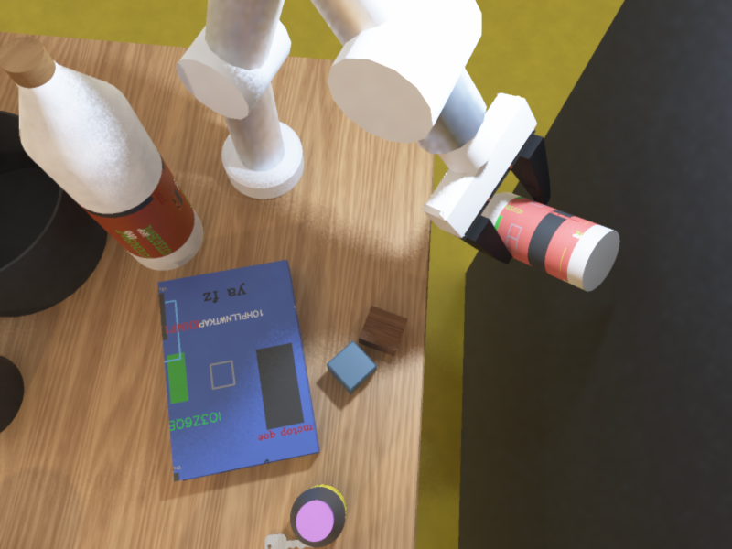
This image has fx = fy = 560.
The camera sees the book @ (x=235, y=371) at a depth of 587 millimeters.
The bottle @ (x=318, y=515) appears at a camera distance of 448 millimeters.
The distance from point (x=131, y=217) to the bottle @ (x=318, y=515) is 317 millimeters.
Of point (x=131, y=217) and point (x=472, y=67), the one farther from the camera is point (x=472, y=67).
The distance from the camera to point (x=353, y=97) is 358 millimeters.
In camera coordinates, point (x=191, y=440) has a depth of 563 millimeters.
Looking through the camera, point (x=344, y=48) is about 342 millimeters away.
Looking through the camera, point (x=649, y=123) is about 556 millimeters away.
